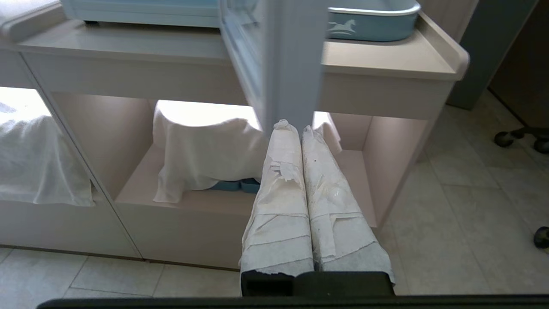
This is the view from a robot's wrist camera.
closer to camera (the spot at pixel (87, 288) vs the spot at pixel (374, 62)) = The spot at pixel (374, 62).
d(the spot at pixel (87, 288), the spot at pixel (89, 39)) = 983 millimetres.
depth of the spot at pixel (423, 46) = 574 millimetres.
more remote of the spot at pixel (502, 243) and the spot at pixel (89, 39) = The spot at pixel (502, 243).
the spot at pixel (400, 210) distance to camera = 1355 millimetres.
